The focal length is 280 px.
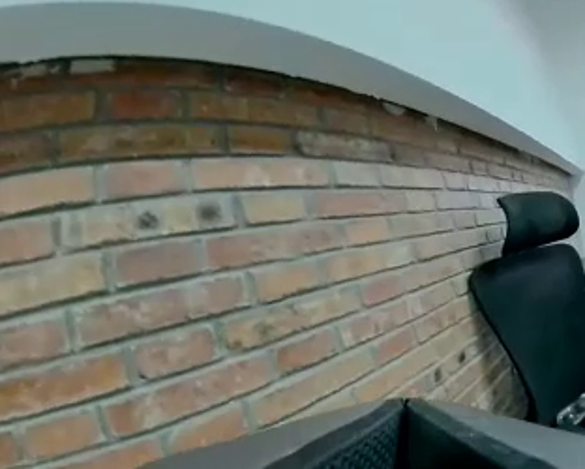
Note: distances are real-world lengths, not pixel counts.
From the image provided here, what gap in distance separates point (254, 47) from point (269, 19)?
58mm

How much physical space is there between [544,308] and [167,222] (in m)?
0.978

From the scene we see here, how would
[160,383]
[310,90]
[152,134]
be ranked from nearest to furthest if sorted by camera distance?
[160,383] → [152,134] → [310,90]

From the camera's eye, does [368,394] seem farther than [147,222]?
Yes

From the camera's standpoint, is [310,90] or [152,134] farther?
[310,90]

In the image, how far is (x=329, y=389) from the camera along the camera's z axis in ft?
1.516

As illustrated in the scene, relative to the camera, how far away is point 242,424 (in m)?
0.402

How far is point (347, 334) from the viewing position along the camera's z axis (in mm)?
499

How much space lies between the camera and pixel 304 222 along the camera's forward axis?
518mm

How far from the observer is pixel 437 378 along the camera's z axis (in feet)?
1.833

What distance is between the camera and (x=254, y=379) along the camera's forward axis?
16.75 inches

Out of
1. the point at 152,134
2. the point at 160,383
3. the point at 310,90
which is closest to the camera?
the point at 160,383

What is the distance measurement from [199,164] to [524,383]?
0.930 meters

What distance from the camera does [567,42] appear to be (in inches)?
50.95

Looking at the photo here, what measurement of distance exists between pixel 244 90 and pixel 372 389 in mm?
606

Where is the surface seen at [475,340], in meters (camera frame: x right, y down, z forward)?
(0.491, 0.299, 0.638)

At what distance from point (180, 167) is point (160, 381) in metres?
0.305

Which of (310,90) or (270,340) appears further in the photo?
(310,90)

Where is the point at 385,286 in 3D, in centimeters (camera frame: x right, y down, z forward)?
(18.6, 10.6, 55.8)

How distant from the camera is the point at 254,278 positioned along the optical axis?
18.25 inches

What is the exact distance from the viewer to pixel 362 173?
594mm

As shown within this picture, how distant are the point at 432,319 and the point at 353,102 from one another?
0.545 m

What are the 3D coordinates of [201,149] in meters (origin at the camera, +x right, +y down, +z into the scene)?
(-0.148, -0.134, 0.474)
